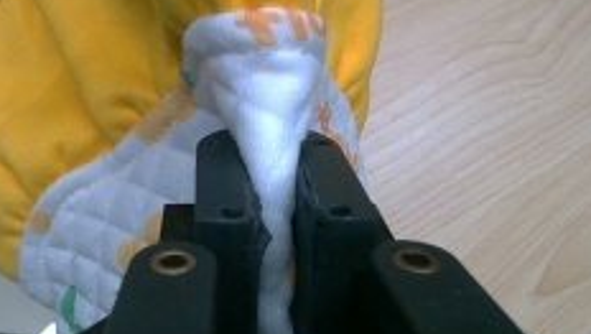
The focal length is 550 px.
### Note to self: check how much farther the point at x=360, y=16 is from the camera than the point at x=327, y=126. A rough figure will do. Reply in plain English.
Along the optical axis, the point at x=360, y=16 is offset behind the point at x=327, y=126 by 31 mm.

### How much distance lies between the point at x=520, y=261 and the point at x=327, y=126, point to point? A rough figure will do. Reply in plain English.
The direct distance between the point at x=520, y=261 and the point at x=327, y=126 works out to 243 mm.

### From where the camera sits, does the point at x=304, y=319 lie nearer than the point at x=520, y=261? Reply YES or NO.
YES

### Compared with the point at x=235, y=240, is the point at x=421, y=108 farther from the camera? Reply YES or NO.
YES

